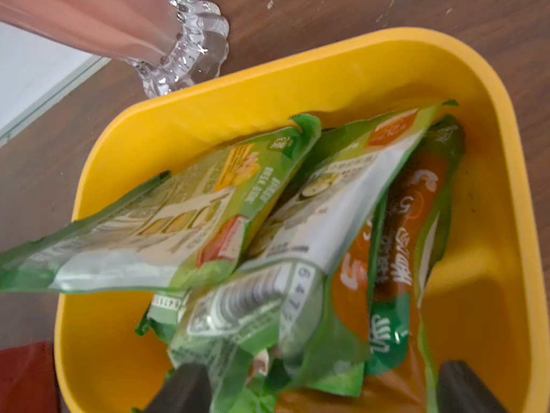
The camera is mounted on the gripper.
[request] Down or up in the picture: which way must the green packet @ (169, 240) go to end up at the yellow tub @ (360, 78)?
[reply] up
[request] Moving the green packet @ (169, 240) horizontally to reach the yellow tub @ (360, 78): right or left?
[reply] right
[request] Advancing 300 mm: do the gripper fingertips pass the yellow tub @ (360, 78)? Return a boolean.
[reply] true
